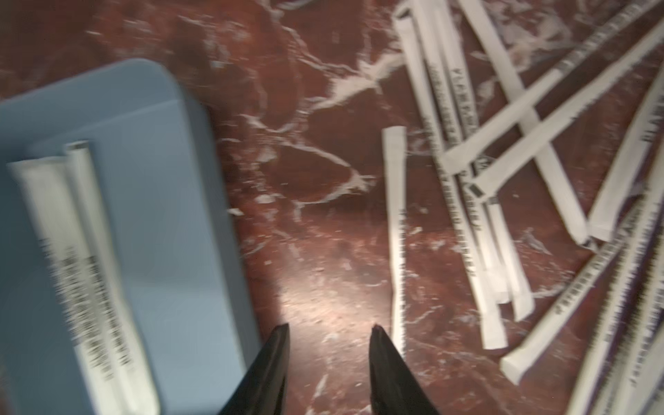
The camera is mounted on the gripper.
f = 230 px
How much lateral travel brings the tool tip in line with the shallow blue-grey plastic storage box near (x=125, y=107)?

0.155 m to the left, roughly.

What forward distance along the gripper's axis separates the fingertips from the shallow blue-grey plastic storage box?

Roughly 0.124 m.

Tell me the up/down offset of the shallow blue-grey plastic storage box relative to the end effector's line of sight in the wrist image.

Roughly 0.071 m up.

